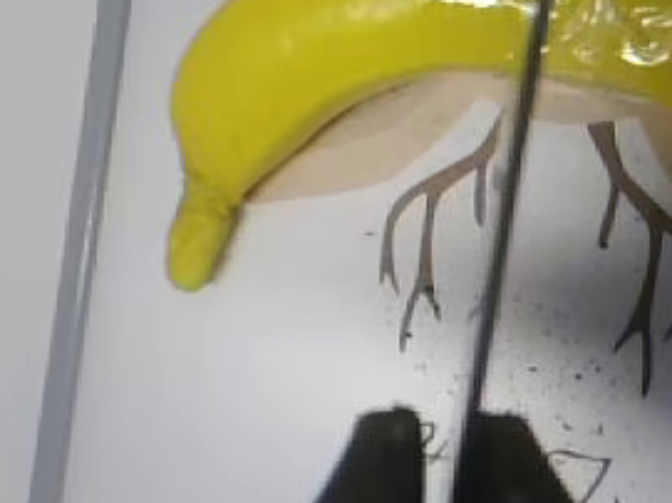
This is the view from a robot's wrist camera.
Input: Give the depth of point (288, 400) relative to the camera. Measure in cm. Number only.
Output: 27.7
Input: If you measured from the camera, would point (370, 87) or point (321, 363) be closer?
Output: point (370, 87)
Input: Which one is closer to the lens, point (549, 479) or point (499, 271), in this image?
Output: point (549, 479)
